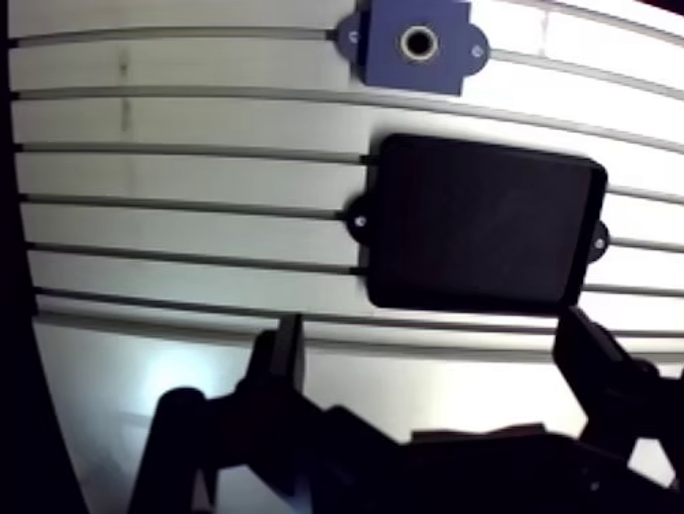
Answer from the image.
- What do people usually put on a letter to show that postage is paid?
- A stamp
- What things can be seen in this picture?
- A black tray, a blue block with a round ring in it, and the dark jaws of a gripper are in view.
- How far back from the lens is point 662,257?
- 45.5 cm
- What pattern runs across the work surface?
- Long, dark parallel grooves run across it, looking slightly curved in the picture.
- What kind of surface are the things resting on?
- A pale, slotted metal-looking surface
